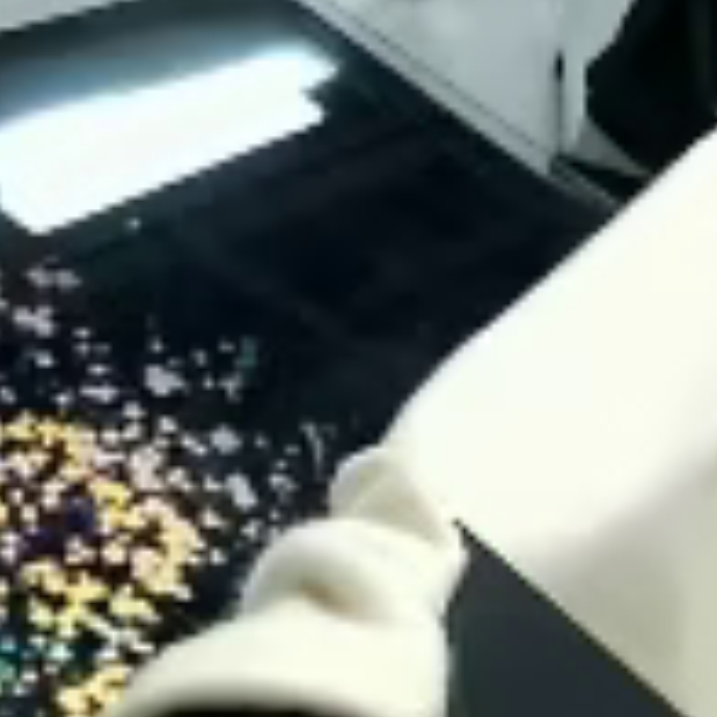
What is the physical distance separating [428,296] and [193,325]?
0.577 ft

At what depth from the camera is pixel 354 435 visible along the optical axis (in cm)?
105.8

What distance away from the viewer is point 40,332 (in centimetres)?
104.7

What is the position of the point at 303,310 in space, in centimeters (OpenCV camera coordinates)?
(-3.5, -3.1, 113.4)

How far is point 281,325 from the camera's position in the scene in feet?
3.661

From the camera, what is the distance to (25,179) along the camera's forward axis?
3.781 feet

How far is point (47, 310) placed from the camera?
1.063 meters

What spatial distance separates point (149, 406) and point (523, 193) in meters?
0.410

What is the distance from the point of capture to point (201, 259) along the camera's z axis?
1.143 meters

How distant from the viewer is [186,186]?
3.939ft

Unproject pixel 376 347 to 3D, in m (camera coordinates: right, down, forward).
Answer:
(0.012, -0.007, 1.127)

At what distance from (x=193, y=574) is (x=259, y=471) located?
9.3 centimetres

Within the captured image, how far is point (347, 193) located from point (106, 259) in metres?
0.210

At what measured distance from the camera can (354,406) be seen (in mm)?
1077

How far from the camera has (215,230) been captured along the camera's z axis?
1.173 metres

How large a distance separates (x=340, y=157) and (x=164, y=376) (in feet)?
0.984

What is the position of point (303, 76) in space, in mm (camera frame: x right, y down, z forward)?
(-42, -217, 1352)

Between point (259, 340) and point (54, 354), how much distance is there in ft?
0.433
